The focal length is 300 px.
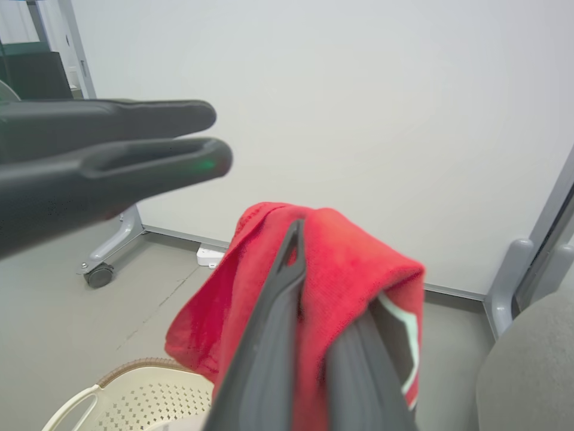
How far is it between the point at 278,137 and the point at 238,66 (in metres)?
0.147

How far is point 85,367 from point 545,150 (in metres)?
0.931

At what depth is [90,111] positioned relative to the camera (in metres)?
0.094

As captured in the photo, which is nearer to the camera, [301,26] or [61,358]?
[301,26]

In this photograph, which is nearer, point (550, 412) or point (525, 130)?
point (550, 412)

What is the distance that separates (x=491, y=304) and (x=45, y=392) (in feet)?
2.958

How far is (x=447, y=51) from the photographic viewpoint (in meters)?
0.422

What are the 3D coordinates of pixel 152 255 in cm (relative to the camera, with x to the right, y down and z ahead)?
(-39.2, 11.8, 88.5)

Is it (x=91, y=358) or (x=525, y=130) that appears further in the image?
(x=91, y=358)

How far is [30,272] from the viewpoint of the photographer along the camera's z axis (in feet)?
2.741

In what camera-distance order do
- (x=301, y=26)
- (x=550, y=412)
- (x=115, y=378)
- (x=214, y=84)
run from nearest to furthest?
1. (x=550, y=412)
2. (x=115, y=378)
3. (x=301, y=26)
4. (x=214, y=84)

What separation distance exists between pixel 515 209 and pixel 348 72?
39.6 cm

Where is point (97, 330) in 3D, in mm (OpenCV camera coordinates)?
(-416, 253, 670)

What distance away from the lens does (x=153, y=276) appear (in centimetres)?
81.0

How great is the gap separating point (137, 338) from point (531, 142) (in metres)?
0.846

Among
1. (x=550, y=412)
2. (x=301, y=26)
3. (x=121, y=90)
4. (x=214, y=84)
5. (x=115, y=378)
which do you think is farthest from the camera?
(x=121, y=90)

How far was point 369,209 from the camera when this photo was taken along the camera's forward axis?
1.988 feet

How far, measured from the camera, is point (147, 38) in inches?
22.97

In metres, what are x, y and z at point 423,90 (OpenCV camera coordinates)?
(0.225, -0.206, 0.461)

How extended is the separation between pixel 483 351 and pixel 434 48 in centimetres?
60.9

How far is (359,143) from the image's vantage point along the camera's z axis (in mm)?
543

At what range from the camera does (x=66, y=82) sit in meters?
1.776

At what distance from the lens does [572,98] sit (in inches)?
15.39
